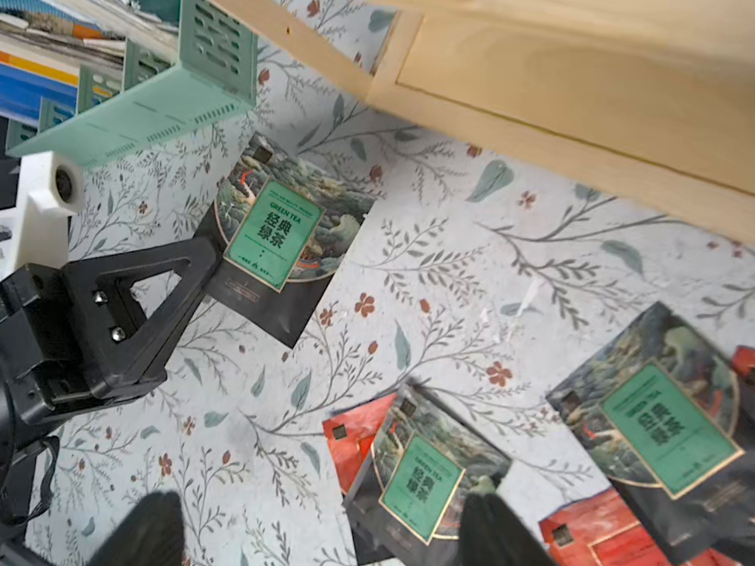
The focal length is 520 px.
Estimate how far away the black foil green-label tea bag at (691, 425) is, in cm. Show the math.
Real size ≈ 7.8 cm
Edge pixels: (615, 487), (743, 384)
Apparent size = sqrt((743 - 615)^2 + (487 - 384)^2) = 164 px
Depth = focal length * real size / apparent size = 520 * 7.8 / 164 = 24.7 cm
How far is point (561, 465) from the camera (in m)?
0.289
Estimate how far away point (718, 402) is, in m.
0.248
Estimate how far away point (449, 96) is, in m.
0.347
